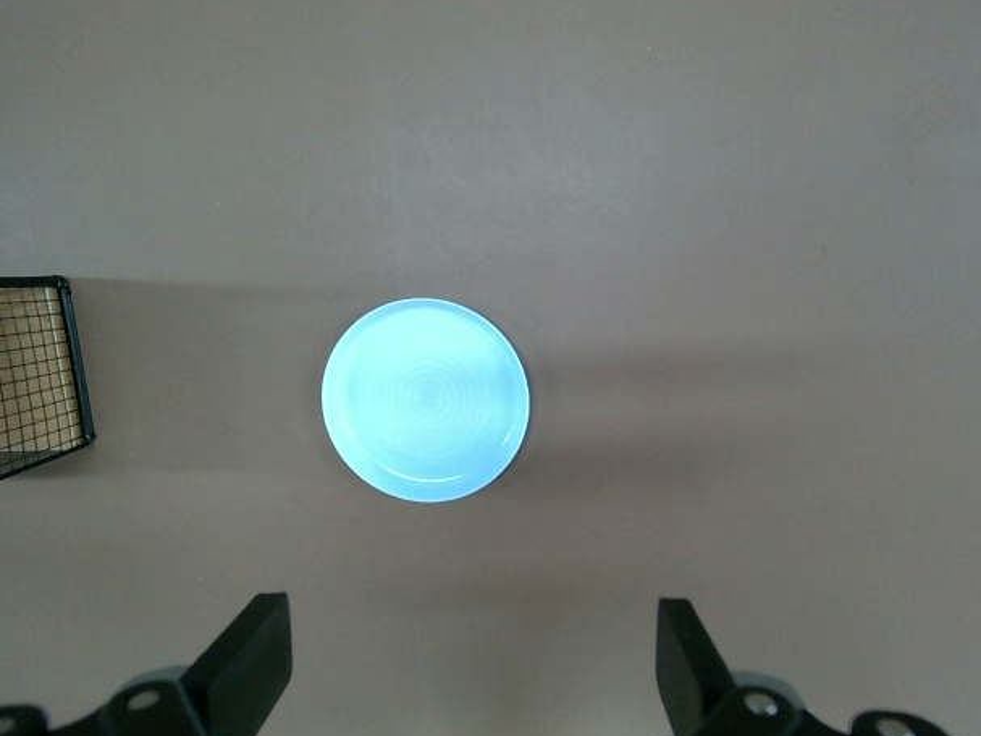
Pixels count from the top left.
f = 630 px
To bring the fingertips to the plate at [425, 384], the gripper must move 7 cm to the left, 1 cm up and 41 cm forward.
